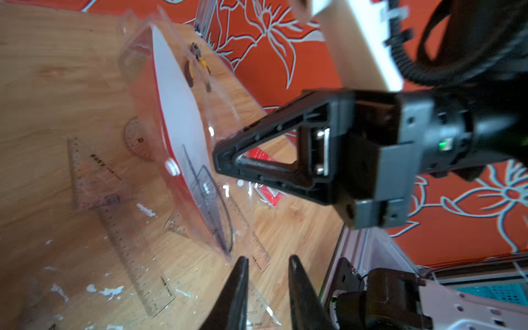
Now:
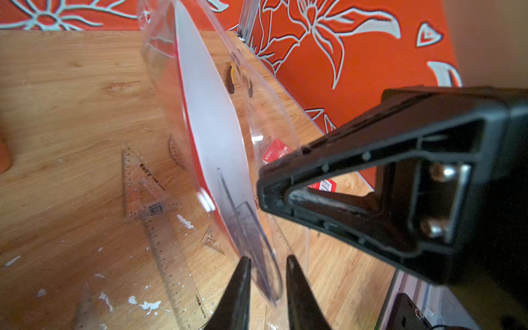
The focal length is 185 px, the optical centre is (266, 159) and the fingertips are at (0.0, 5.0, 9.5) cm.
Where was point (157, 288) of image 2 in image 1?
[119, 274]
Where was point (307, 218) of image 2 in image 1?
[250, 176]
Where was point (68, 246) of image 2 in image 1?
[6, 241]
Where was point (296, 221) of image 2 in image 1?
[241, 178]
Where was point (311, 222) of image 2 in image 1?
[252, 177]
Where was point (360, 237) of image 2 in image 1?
[282, 183]
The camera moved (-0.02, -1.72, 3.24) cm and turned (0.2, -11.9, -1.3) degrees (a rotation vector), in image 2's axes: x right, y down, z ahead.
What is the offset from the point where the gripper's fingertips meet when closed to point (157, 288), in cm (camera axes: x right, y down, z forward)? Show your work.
Match in image 1: (119, 274)
Lens distortion: small
With the camera's turn undone = (119, 274) rotated by (-0.2, 11.9, 1.3) degrees = (171, 258)
Shift in y = 258 − 288 = -30 px
Pixels from centre = 258 − 159 = 99 px
Depth = (focal length × move down − pixels from centre × move ahead) ÷ shift = (185 × (-1.72) − 99 × 3.24) ÷ (-30) = (-318.2 − 320.76) ÷ (-30) = -638.96 ÷ (-30) = 21.3 cm
Right of the camera ≈ -12.6 cm
Down from the camera ≈ 13.9 cm
Offset = (right, down, depth) − fingertips = (-12.6, 13.9, 21.3) − (0.0, 5.0, 9.5) = (-12.6, 8.9, 11.8) cm
Between the fingers? no
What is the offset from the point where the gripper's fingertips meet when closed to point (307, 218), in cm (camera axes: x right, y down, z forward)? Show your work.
Match in image 1: (250, 176)
Lens distortion: small
With the camera's turn undone = (250, 176) rotated by (-0.2, 11.9, 1.3) degrees = (288, 177)
Shift in y = 177 − 218 = -41 px
Pixels from centre = 177 − 159 = 18 px
Depth = (focal length × move down − pixels from centre × move ahead) ÷ shift = (185 × (-1.72) − 18 × 3.24) ÷ (-41) = (-318.2 − 58.32) ÷ (-41) = -376.52 ÷ (-41) = 9.2 cm
Right of the camera ≈ 2.0 cm
Down from the camera ≈ 2.7 cm
Offset = (right, down, depth) − fingertips = (2.0, 2.7, 9.2) − (0.0, 5.0, 9.5) = (2.0, -2.3, -0.3) cm
Between the fingers? no
